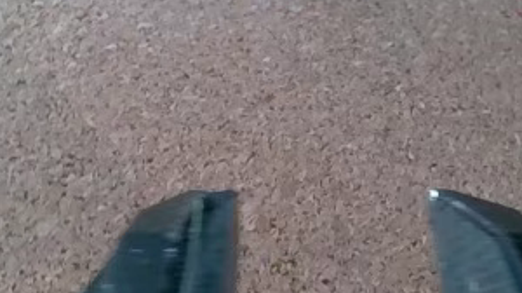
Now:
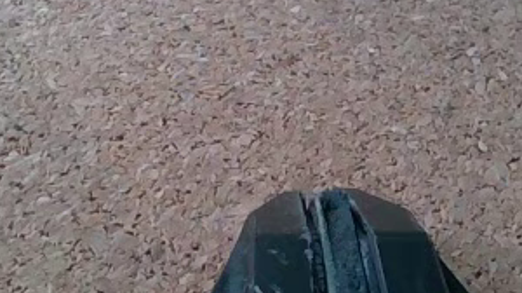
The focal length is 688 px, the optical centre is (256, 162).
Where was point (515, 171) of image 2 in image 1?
[435, 173]
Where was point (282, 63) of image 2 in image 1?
[262, 101]
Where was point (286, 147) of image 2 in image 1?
[273, 162]
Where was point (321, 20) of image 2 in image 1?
[286, 67]
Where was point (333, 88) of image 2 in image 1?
[301, 118]
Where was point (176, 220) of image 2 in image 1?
hidden
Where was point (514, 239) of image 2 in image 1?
hidden
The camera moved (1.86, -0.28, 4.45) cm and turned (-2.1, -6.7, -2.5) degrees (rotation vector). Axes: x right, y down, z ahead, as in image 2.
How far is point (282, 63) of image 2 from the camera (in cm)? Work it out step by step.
Match in image 1: (262, 101)
Lens distortion: small
Corrected for the turn = (262, 101) rotated by (2.1, 6.7, 2.5) degrees = (346, 77)
Disparity in x = 346 − 282 = 64 px
Pixels from centre = 346 − 256 = 90 px
Depth = (focal length × move right − pixels from centre × move ahead) / disparity = (688 × 1.86 − 90 × 4.45) / 64 = (1279.68 − 400.5) / 64 = 879.18 / 64 = 13.7 cm
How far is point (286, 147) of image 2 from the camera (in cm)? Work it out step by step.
Match in image 1: (273, 162)
Lens distortion: small
Corrected for the turn = (273, 162) rotated by (2.1, 6.7, 2.5) degrees = (355, 139)
Disparity in x = 355 − 286 = 69 px
Pixels from centre = 355 − 256 = 99 px
Depth = (focal length × move right − pixels from centre × move ahead) / disparity = (688 × 1.86 − 99 × 4.45) / 69 = (1279.68 − 440.55) / 69 = 839.13 / 69 = 12.2 cm
